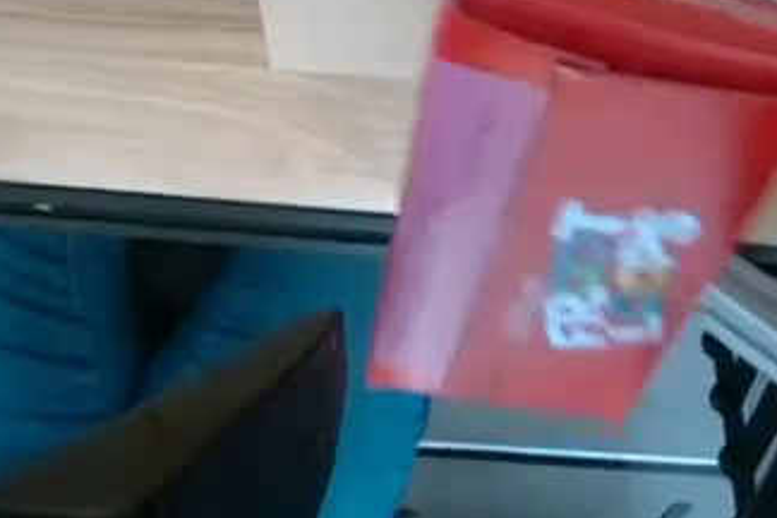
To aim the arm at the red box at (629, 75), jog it 0.4 cm right and 3.9 cm up.
